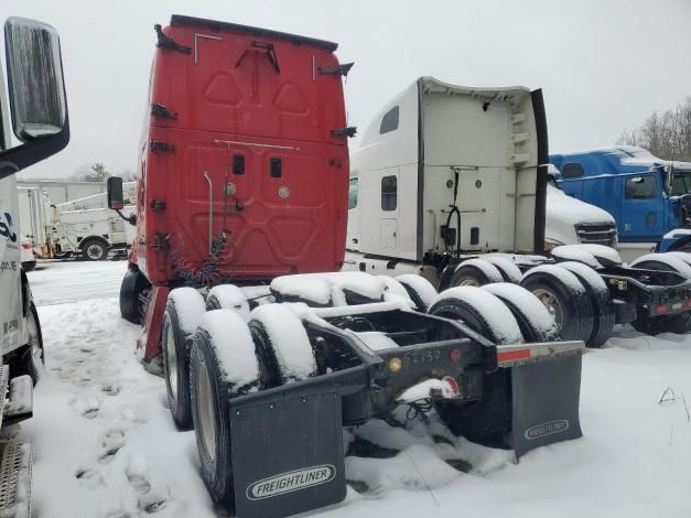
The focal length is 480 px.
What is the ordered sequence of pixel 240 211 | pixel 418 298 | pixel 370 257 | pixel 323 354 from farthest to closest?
pixel 370 257 > pixel 240 211 > pixel 418 298 > pixel 323 354

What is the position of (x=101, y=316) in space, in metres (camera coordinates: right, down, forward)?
(-3.98, 0.94, 7.79)

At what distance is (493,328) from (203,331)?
1.67 meters

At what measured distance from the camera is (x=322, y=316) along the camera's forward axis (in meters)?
2.98

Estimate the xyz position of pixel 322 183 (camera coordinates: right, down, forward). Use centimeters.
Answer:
(-25, -82, 517)

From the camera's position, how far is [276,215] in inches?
196

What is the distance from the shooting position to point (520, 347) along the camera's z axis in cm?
259

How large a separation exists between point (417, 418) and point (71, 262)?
21.7 meters

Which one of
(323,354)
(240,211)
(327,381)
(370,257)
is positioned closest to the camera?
(327,381)

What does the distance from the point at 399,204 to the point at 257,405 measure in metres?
5.74

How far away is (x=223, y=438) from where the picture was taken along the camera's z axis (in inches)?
85.9

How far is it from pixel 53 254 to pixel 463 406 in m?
22.8

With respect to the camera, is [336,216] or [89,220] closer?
[336,216]

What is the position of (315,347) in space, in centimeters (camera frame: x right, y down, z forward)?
(-16, 49, 263)

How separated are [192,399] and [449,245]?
5.74 m

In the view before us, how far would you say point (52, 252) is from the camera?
20.9 metres

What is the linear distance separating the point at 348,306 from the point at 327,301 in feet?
0.70

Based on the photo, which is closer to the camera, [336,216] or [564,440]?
[564,440]

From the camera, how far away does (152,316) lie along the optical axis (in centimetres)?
457

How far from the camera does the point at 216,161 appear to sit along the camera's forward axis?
472 centimetres

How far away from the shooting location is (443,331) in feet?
9.80

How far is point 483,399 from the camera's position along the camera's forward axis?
2.90 m

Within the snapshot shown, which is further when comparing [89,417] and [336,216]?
[336,216]
